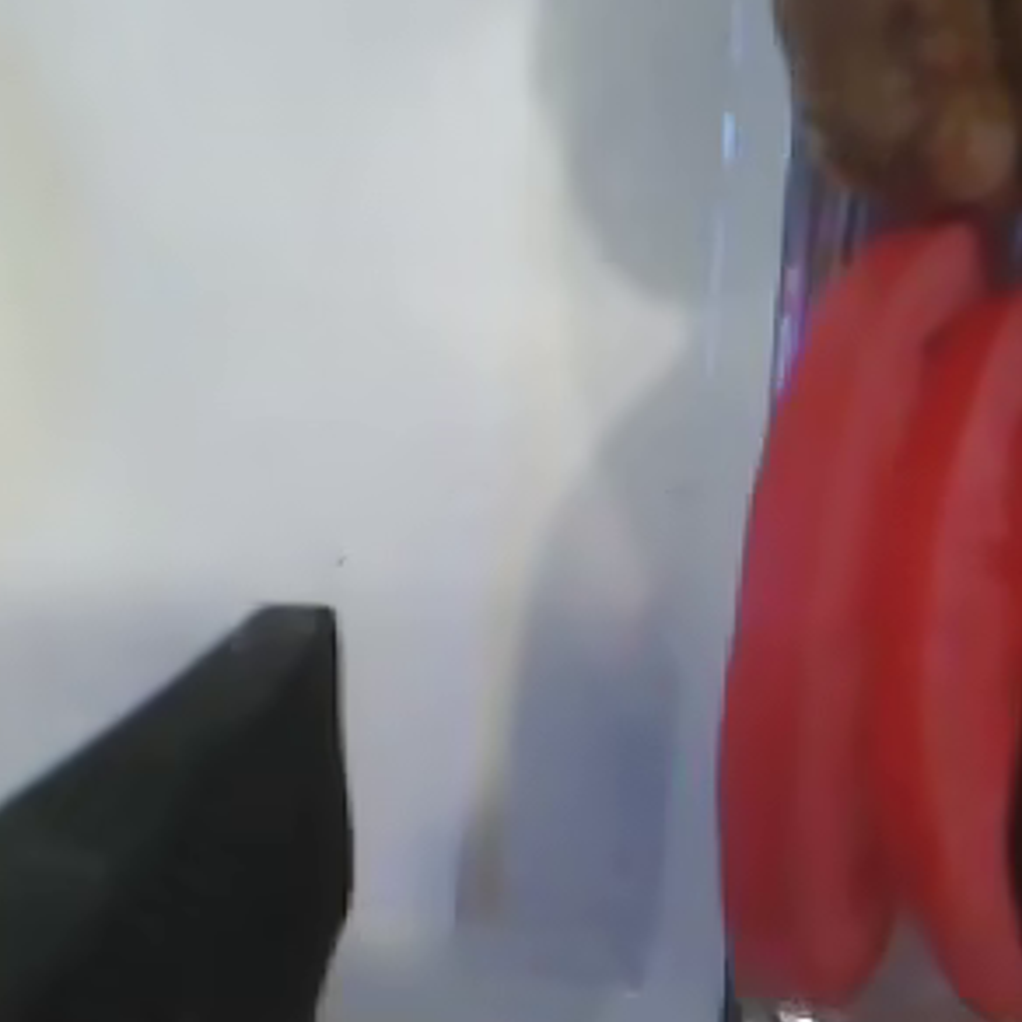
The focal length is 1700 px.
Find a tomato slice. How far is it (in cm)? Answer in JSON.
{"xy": [806, 883], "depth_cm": 15.8}
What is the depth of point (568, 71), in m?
0.221
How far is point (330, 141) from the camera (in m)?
0.221
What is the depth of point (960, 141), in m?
0.160
